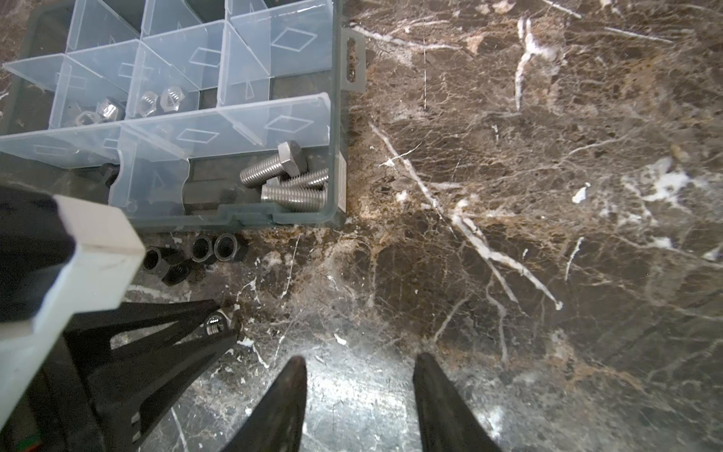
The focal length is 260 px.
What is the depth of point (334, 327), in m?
0.179
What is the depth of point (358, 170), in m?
0.196
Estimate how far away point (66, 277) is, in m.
0.078
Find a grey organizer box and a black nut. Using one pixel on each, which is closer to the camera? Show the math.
Grey organizer box: pixel (239, 54), depth ≈ 17.9 cm
Black nut: pixel (229, 247), depth ≈ 20.3 cm
Comparison: 17.9 < 20.3
Closer to the camera: grey organizer box
